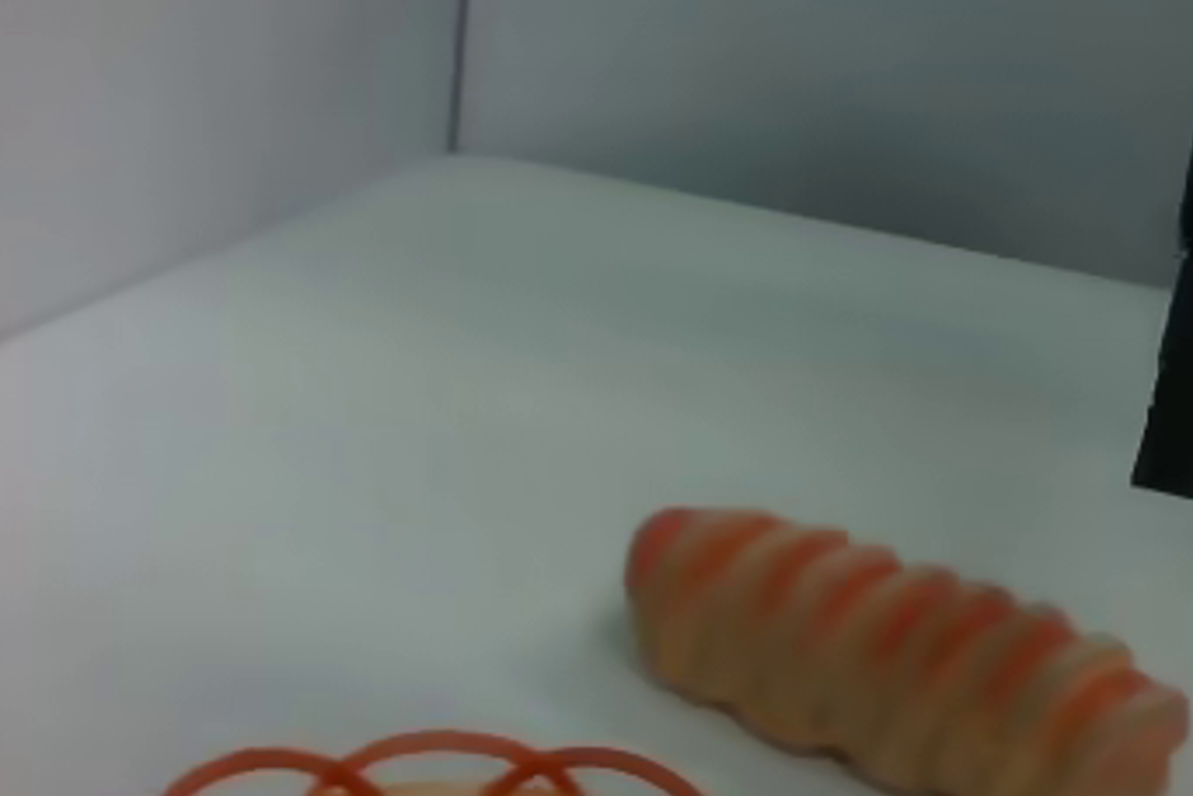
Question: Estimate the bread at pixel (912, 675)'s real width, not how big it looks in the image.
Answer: ~0.052 metres

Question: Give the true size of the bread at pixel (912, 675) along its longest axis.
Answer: ~0.134 metres

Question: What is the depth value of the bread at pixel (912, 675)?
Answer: ~0.462 metres

